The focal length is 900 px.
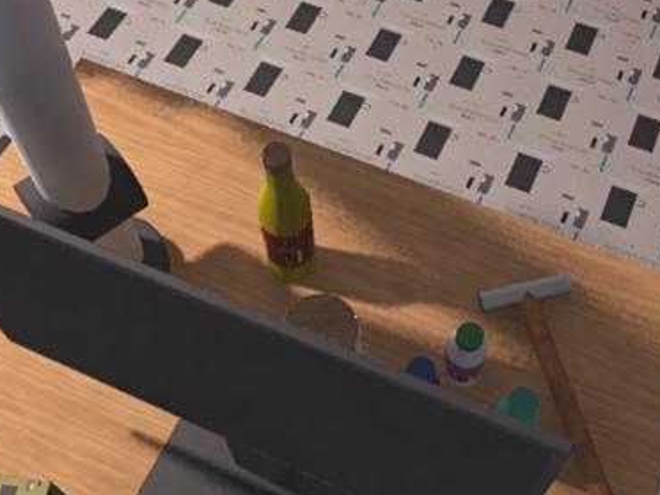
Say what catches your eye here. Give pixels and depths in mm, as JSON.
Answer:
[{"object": "monitor", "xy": [240, 396], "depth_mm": 717}, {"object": "hammer", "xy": [565, 400], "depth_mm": 990}]

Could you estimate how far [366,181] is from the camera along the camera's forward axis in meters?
1.173

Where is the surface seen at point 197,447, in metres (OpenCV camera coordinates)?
(-0.144, 0.219, 0.996)

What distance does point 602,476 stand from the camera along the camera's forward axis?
3.110ft

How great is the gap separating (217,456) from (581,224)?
1.375 metres

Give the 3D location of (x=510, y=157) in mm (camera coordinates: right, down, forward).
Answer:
(452, -227, 2229)

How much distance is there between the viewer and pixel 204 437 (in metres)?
1.001

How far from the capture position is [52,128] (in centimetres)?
78.2

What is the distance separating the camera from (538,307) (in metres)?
1.048

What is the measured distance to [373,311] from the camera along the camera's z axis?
42.52 inches

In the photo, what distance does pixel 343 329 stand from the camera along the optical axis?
36.30 inches

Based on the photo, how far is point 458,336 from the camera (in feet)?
3.132

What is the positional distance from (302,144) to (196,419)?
0.475 metres
